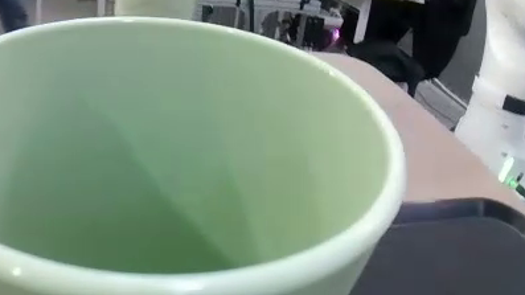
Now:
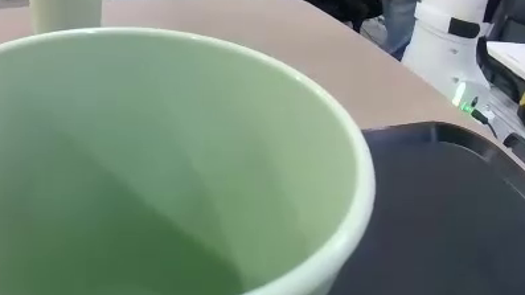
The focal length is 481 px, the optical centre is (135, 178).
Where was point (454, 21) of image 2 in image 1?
[508, 98]
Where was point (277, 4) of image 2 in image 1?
[343, 66]
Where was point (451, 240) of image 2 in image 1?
out of view
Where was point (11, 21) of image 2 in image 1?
hidden
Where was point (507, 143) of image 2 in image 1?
out of view
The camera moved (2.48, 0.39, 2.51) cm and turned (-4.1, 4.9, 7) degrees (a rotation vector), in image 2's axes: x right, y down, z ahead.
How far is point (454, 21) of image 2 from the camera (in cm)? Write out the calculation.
In image 1: (508, 98)
Lens distortion: too large to triangulate
Estimated depth ≈ 56.4 cm
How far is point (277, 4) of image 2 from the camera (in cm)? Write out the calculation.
In image 1: (343, 66)
Lens distortion: too large to triangulate
Estimated depth ≈ 65.0 cm
